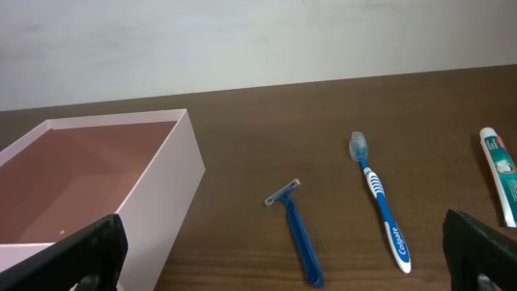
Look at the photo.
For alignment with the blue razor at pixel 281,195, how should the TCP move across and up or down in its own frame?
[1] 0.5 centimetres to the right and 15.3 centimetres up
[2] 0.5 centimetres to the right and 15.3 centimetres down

[2]

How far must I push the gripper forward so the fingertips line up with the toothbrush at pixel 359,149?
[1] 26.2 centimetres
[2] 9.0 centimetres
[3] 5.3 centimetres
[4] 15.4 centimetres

[1]

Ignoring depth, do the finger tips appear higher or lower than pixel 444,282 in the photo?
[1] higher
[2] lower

[1]

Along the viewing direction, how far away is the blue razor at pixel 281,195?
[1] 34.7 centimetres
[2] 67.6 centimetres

[1]

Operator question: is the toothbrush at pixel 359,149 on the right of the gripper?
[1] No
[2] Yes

[2]

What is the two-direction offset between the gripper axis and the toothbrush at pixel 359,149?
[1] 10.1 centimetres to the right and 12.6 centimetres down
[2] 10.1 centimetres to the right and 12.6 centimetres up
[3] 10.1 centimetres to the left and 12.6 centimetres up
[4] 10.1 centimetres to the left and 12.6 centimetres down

[1]

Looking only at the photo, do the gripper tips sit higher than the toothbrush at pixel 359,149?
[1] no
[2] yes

[1]

